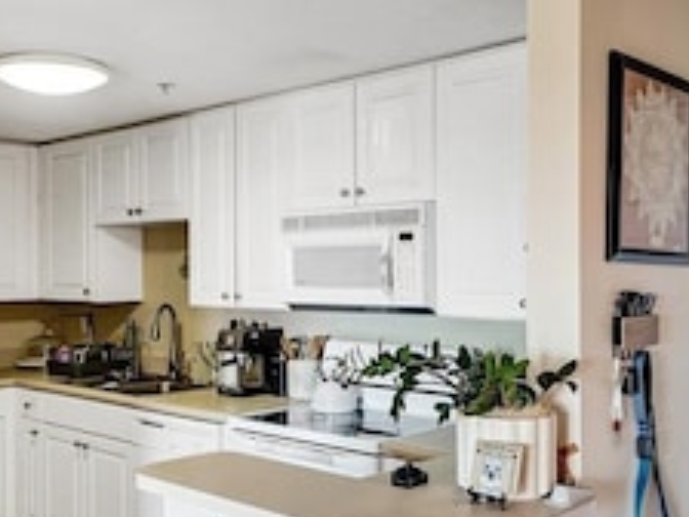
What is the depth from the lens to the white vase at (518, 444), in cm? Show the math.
Opposite edges: (454, 452), (557, 452)
Physical size across the line of sight: about 20.4 cm
Size in the image = 557 - 454 = 103 px
Focal length: about 810 px
Depth = focal length * physical size / size in the image = 810 * 20.4 / 103 = 160.4 cm
